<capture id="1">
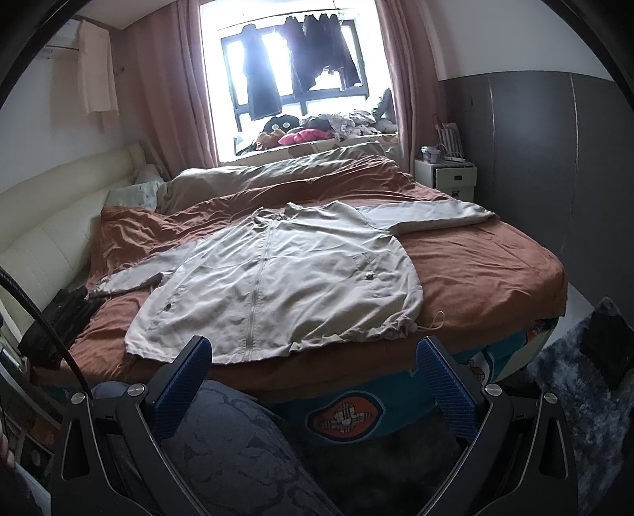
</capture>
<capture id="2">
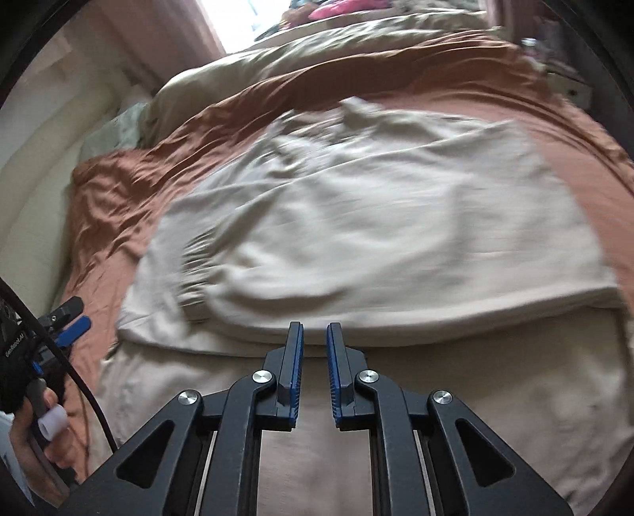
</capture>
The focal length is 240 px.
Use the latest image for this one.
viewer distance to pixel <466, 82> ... 35 cm
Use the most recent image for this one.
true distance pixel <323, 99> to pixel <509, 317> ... 56 cm
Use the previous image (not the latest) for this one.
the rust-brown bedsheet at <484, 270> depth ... 42 cm
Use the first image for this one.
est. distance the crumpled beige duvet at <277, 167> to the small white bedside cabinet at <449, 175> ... 116 cm
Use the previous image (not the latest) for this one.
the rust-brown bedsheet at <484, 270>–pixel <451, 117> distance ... 184 cm
